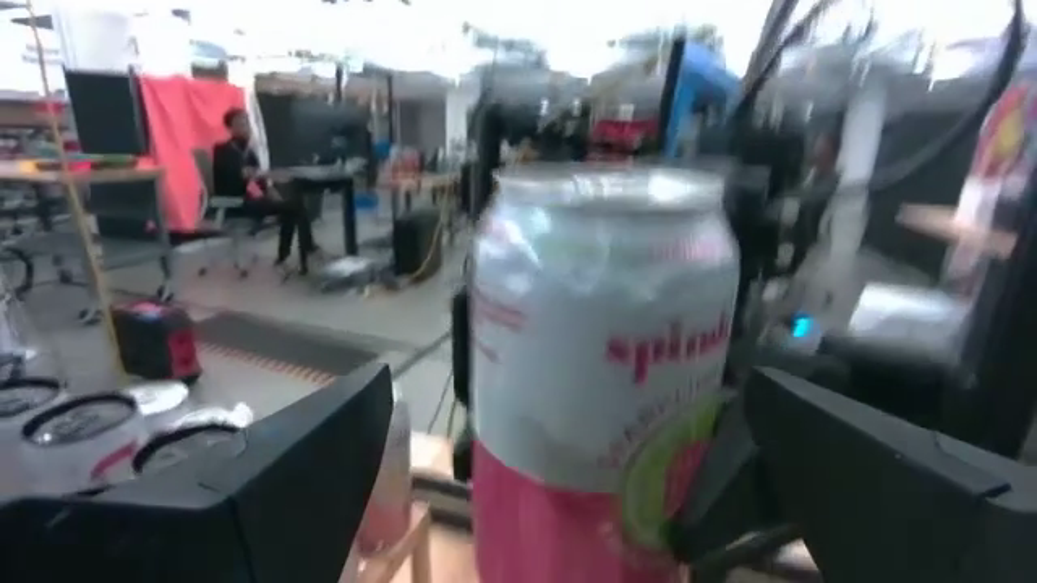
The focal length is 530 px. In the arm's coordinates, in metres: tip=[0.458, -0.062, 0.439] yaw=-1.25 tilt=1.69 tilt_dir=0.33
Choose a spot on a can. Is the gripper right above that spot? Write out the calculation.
Can: at (600, 342)
Where the gripper would land: (571, 387)
Offset right in the image ~ 0.004 m
Offset up in the image ~ -0.004 m
Image right, in the arm's axes = (cos(yaw), sin(yaw)) = (cos(-1.25), sin(-1.25)) = (0.315, -0.949)
Image up, in the arm's axes = (-sin(yaw), cos(yaw)) = (0.949, 0.315)
Move = offset right * image right + offset up * image up = 0.004 * (0.315, -0.949) + (-0.004) * (0.949, 0.315) = (-0.003, -0.005) m
Goal = tip + move = (0.458, -0.062) + (-0.003, -0.005) = (0.455, -0.067) m
Distance to move = sqrt((-0.003)**2 + (-0.005)**2) = 0.006 m
Lined up (within 0.02 m)? 0.006 < 0.02, so yes
